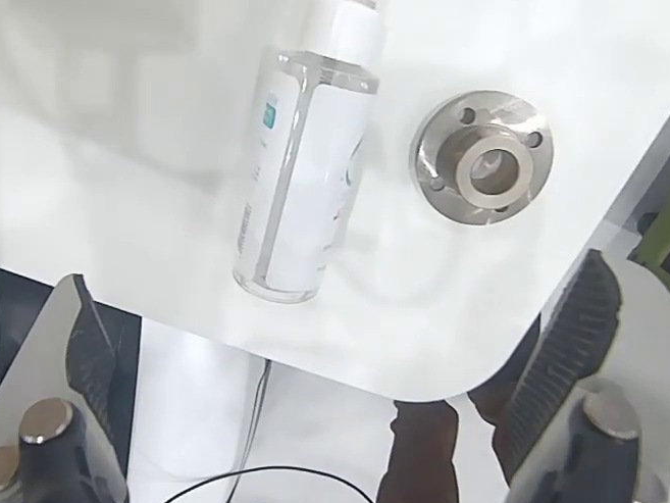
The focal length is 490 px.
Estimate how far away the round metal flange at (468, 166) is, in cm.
19.9
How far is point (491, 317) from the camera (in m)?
0.245
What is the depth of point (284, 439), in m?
1.112
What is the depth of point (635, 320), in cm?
8.7
